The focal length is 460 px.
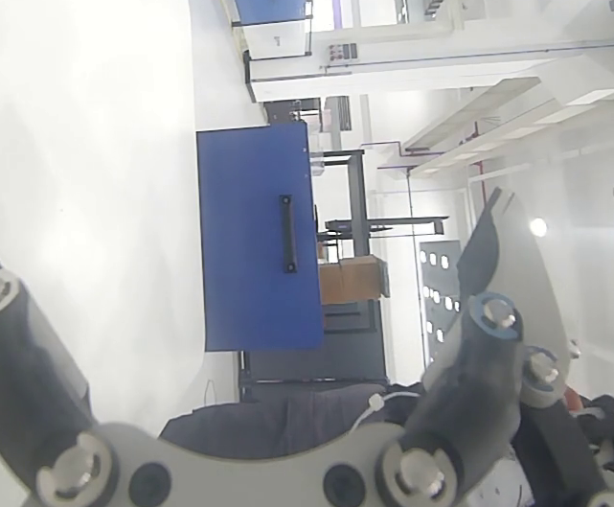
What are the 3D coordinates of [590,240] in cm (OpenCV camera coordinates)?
(382.0, -19.5, 660.7)

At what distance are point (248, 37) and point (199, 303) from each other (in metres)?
6.242

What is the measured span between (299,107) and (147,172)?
26.027 ft

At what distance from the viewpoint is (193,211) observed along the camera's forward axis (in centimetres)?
68.9

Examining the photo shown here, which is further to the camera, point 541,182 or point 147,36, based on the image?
point 541,182

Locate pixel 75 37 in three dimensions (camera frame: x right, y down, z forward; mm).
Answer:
(-170, -157, 300)

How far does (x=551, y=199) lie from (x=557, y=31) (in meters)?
2.461

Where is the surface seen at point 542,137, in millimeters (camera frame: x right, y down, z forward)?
(3763, -1844, 7492)

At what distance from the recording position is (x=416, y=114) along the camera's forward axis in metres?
8.246

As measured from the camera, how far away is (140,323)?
44.1cm

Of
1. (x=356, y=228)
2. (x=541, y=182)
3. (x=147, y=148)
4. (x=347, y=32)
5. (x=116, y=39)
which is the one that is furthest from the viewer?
(x=541, y=182)

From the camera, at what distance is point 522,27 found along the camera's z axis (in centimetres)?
645.4

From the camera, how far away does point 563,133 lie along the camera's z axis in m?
7.214

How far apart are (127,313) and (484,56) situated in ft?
24.229

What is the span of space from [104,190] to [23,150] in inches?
4.67

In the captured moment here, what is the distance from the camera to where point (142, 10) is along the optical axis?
457mm

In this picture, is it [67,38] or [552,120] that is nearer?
[67,38]

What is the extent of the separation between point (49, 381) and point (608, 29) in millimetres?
8152

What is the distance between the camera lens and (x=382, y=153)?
8.451 metres

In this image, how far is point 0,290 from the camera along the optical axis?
7.3 centimetres

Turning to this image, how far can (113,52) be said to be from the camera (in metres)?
0.374

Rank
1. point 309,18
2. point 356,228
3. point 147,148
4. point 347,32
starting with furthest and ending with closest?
point 347,32 > point 309,18 > point 356,228 > point 147,148
